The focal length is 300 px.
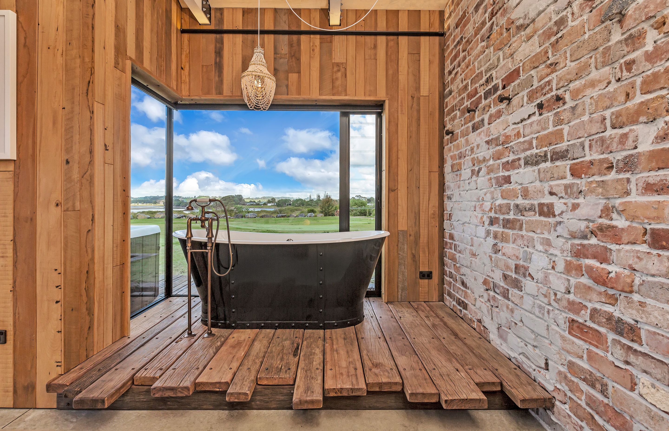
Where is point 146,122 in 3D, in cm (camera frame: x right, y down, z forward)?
(-162, -80, 255)

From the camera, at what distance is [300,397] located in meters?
1.37

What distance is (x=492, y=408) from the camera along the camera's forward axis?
152 centimetres

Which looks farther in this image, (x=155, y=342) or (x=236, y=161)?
(x=236, y=161)

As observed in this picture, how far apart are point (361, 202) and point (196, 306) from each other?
1768 mm

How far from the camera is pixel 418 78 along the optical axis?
9.06 ft

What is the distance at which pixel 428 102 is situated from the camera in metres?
2.76

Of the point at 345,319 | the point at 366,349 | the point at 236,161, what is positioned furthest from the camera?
the point at 236,161

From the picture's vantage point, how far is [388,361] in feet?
5.52

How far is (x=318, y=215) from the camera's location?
309 cm

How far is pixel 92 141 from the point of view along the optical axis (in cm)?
170

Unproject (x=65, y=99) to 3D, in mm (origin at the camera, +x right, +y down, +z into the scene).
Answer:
(-1498, -644, 1648)

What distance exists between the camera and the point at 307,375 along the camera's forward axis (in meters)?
1.54

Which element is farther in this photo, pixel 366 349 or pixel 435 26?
pixel 435 26

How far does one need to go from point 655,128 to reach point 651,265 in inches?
18.1

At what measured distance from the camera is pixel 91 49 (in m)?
1.70

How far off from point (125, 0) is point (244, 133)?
1437mm

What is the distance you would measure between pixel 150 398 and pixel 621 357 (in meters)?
2.09

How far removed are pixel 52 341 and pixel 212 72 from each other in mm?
2321

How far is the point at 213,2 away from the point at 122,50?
44.8 inches

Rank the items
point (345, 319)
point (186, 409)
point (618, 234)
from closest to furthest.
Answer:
point (618, 234) < point (186, 409) < point (345, 319)

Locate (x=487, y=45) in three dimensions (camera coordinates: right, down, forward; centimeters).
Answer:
(106, -117, 205)

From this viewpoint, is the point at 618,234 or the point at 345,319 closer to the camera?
the point at 618,234
